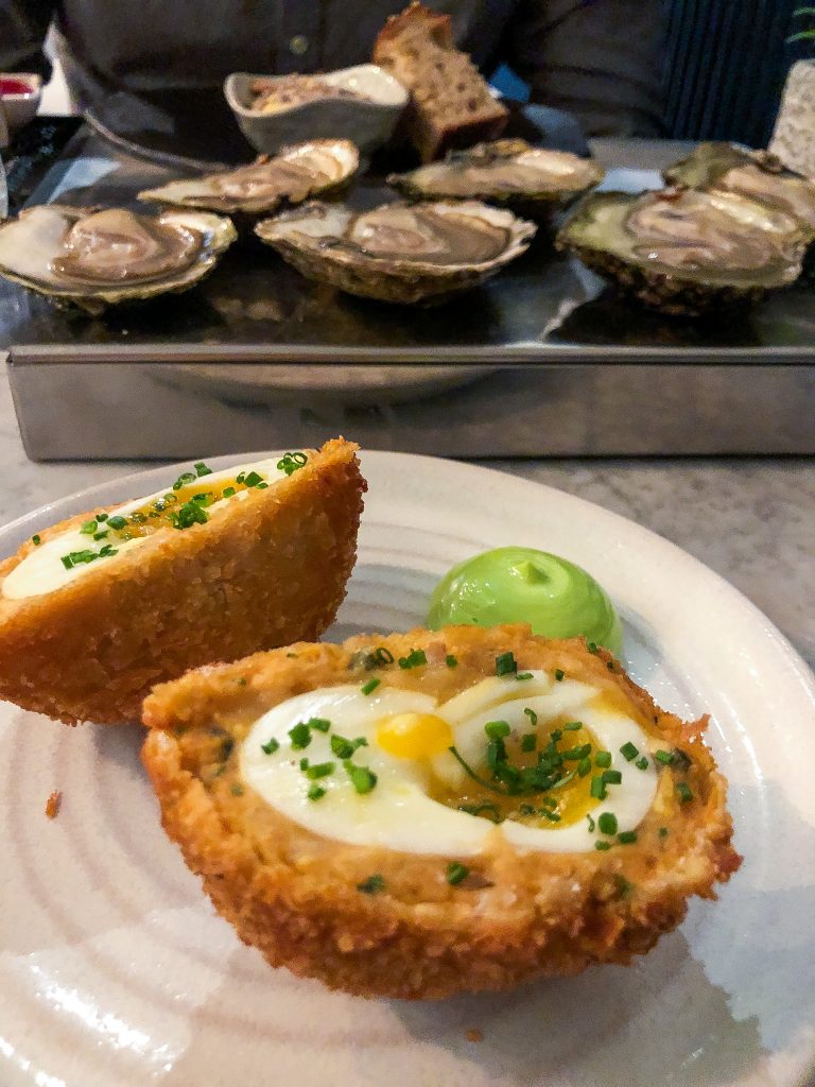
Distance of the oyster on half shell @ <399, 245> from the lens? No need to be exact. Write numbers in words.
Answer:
three hundred fifty-two millimetres
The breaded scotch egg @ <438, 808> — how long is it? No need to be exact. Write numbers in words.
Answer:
eighty-four millimetres
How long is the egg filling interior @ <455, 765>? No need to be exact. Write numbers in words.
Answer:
sixty-two millimetres
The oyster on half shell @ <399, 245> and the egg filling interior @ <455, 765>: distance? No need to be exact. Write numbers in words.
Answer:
one hundred ninety-two millimetres
